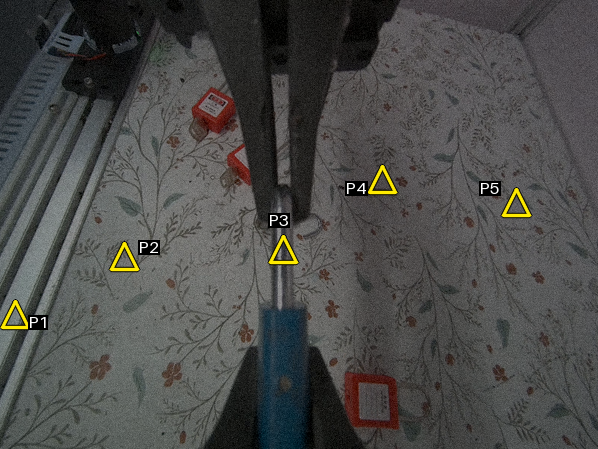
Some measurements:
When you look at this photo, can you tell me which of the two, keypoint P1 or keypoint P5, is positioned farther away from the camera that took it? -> keypoint P5
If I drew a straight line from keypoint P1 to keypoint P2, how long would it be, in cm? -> 9.8
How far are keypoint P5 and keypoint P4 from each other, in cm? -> 21.3
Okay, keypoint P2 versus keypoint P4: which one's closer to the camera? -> keypoint P2
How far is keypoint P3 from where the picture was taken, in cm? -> 7.5
